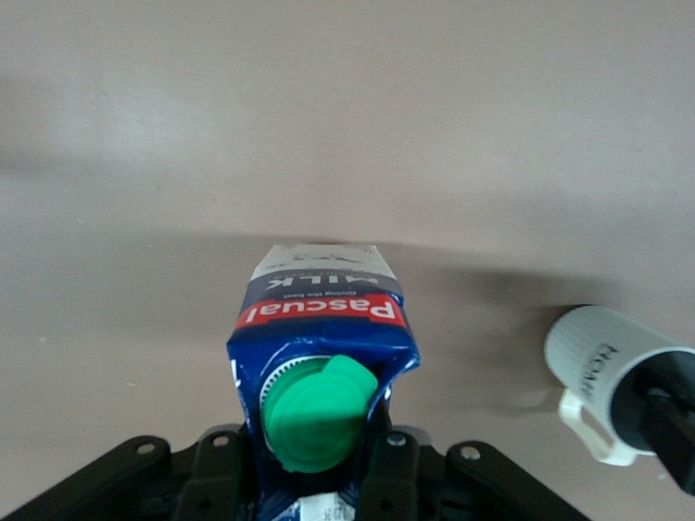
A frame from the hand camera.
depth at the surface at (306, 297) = 14.5 cm
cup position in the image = (608, 359)
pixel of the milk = (320, 315)
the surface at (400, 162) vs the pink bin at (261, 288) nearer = no pink bin visible
